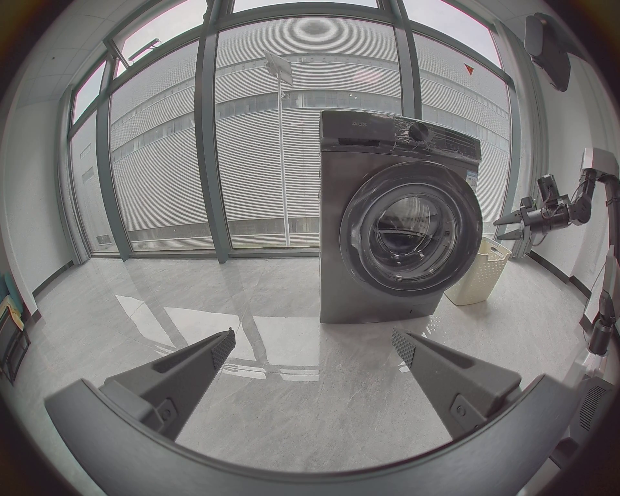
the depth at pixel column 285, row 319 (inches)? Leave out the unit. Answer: 31.1
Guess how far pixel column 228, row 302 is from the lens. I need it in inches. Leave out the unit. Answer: 34.9
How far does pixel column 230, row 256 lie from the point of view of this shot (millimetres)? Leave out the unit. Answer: 1364
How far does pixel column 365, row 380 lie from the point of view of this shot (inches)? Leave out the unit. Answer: 19.5
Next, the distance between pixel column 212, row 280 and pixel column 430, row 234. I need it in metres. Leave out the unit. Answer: 1.289
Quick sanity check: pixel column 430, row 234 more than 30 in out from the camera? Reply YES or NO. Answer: NO.
